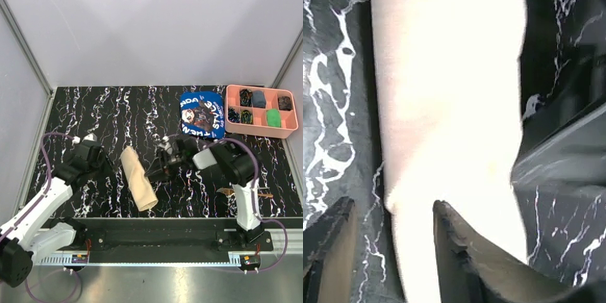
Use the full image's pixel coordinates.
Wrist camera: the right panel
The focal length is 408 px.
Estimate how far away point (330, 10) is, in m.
0.230
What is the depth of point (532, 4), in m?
0.289
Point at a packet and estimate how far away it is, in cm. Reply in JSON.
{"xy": [448, 58], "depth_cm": 22.6}
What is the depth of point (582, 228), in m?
0.381
